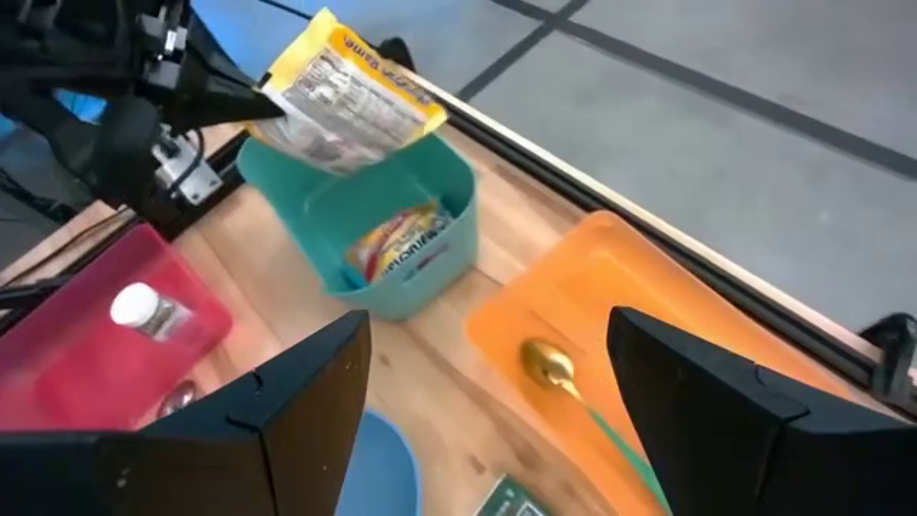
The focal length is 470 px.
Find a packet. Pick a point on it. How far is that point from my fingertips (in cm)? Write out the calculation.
Where the fingertips would meet: at (501, 335), depth ≈ 10.9 cm
Packet: at (361, 109), depth ≈ 35.8 cm
Forward = object depth - fingertip depth = 35.8 - 10.9 = 24.9 cm
Right of the fingertips ≈ -8.3 cm
Down from the fingertips ≈ -13.0 cm
Straight-line distance = √(forward² + right² + down²) = √(24.9² + (-8.3)² + (-13.0)²) = 29.3 cm
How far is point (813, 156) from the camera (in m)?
1.425
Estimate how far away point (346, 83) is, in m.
0.340
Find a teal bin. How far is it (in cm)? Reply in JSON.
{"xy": [330, 207], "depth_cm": 62.3}
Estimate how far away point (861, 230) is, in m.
1.283
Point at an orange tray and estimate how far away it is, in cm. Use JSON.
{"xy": [606, 270], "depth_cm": 49.8}
